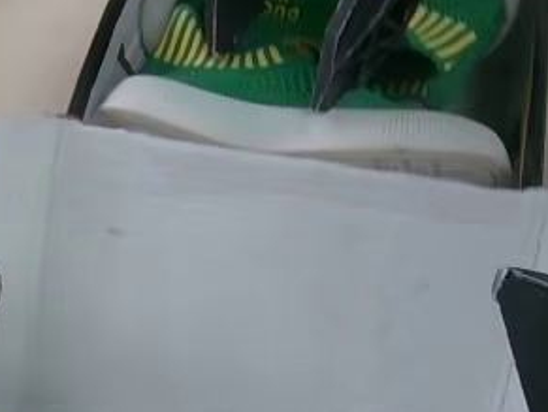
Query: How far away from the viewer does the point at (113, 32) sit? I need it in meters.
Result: 0.30
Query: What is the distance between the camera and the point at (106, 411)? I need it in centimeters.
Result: 25
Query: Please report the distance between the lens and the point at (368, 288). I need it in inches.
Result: 9
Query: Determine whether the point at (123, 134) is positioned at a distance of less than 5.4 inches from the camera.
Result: No.
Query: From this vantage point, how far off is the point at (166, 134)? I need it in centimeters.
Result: 27
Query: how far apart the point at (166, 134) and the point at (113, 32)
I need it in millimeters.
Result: 61
